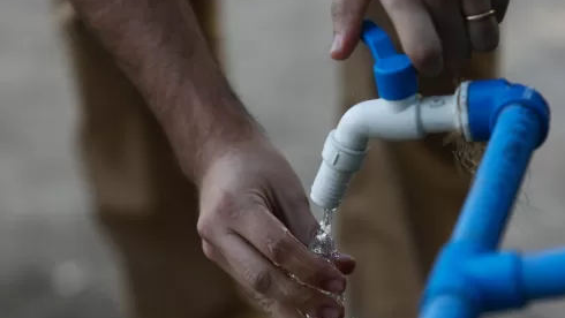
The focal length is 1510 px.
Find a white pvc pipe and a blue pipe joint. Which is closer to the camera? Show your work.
White pvc pipe: pixel (381, 128), depth: about 98.5 cm
Blue pipe joint: pixel (477, 279), depth: about 80.8 cm
Depths: 80.8 < 98.5
Closer to the camera: blue pipe joint
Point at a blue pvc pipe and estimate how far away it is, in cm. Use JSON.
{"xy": [498, 179], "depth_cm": 88.3}
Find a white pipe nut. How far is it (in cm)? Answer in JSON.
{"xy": [334, 172], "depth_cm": 100.6}
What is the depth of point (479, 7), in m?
0.997
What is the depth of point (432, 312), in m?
0.799
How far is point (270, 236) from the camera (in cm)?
102.9
